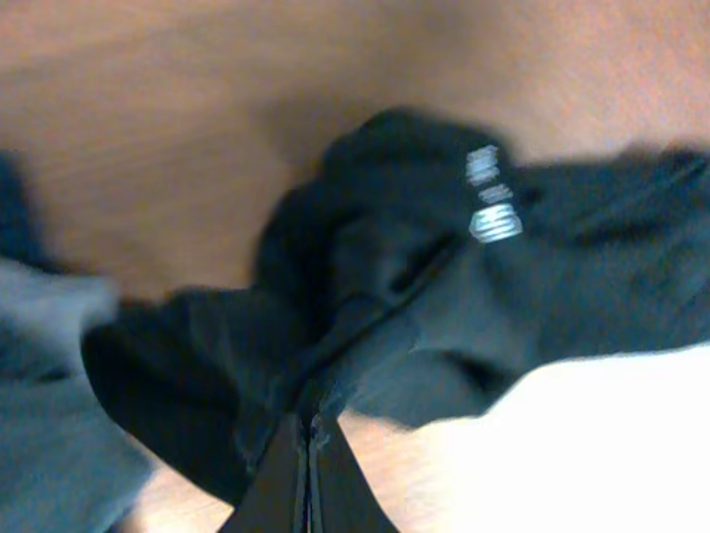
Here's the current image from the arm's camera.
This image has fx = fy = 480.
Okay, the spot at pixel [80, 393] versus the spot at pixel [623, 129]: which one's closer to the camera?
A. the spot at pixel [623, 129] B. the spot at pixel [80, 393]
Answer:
B
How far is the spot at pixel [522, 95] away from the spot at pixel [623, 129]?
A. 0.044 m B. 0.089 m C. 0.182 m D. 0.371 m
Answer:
B
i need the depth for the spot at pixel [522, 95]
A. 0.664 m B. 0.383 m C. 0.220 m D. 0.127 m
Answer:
B
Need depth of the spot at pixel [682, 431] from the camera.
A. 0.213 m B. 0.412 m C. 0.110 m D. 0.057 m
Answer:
B
